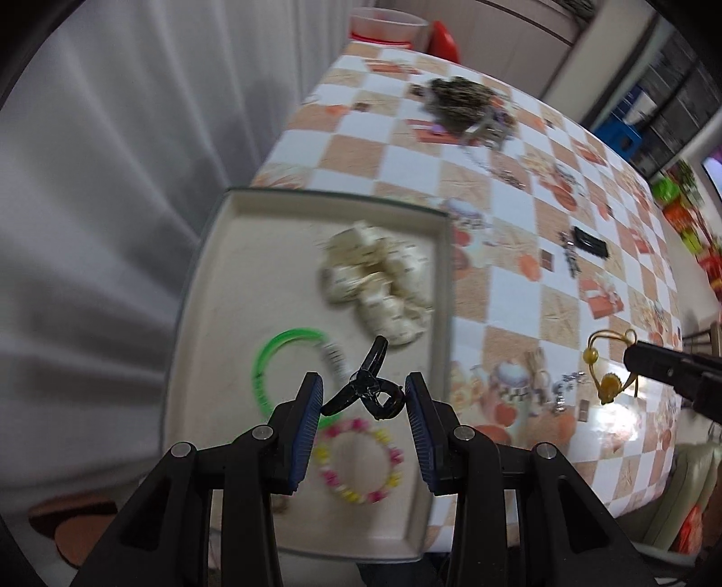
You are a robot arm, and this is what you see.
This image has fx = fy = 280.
Q1. How far into the scene is the point at <409, 309>, counting from the camera? Answer in a sentence.
A1. The point at <409, 309> appears at a camera distance of 21.2 cm.

Q2. Estimate the camera's range to the point at <388, 97>. Tell me briefly.
A2. The point at <388, 97> sits 32.5 cm from the camera.

Q3. Camera-wise, the point at <390, 502> or the point at <326, 119>, which is closer? Answer in a sentence.
A3. Between the point at <390, 502> and the point at <326, 119>, the lens is nearest to the point at <390, 502>.

